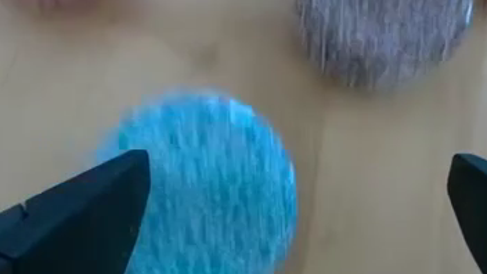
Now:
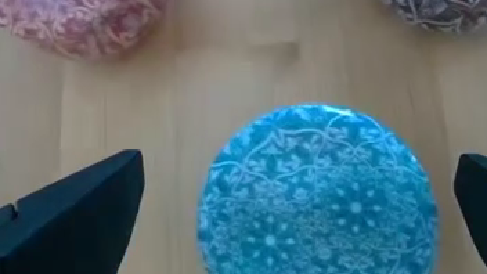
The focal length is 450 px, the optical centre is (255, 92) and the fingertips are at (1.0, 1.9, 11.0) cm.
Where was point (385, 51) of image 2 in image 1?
[290, 83]
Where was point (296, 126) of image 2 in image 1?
[206, 115]
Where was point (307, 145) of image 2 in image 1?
[209, 133]
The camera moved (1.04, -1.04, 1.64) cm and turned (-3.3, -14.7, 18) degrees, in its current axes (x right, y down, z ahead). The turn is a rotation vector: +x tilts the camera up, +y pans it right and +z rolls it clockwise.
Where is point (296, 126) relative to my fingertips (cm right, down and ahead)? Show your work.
Same point in image 1: (206, 115)
Lens distortion: small
With the camera's turn undone = (206, 115) rotated by (3.3, 14.7, -18) degrees = (326, 85)
Parallax in y = 85 - 126 = -41 px
Pixels from centre = 85 - 92 = -7 px
Depth = (focal length * move down - pixels from centre * move ahead) / parallax = (450 * (-1.04) - (-7) * 1.64) / (-41) = (-468 - (-11.48)) / (-41) = -456.52 / (-41) = 11.1 cm
Right of the camera = (x - centre x) * depth / focal length = (296 - 255) * 11.1 / 450 = 1.0 cm
Down from the camera = (y - centre y) * depth / focal length = (126 - 92) * 11.1 / 450 = 0.8 cm
From the fingertips = (right, down, depth) - fingertips = (1.0, 0.8, 11.1) - (1.0, 1.9, 11.0) = (0.0, -1.1, 0.1) cm
If I closed now, would that point be between the fingertips? maybe
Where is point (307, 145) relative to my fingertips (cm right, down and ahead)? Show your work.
Same point in image 1: (209, 133)
Lens distortion: small
With the camera's turn undone = (209, 133) rotated by (3.3, 14.7, -18) degrees = (334, 102)
Parallax in y = 102 - 145 = -43 px
Pixels from centre = 102 - 92 = 10 px
Depth = (focal length * move down - pixels from centre * move ahead) / parallax = (450 * (-1.04) - 10 * 1.64) / (-43) = (-468 - 16.4) / (-43) = -484.4 / (-43) = 11.3 cm
Right of the camera = (x - centre x) * depth / focal length = (307 - 255) * 11.3 / 450 = 1.3 cm
Down from the camera = (y - centre y) * depth / focal length = (145 - 92) * 11.3 / 450 = 1.3 cm
From the fingertips = (right, down, depth) - fingertips = (1.3, 1.3, 11.3) - (1.0, 1.9, 11.0) = (0.3, -0.6, 0.3) cm
If I closed now, would that point be between the fingertips? maybe
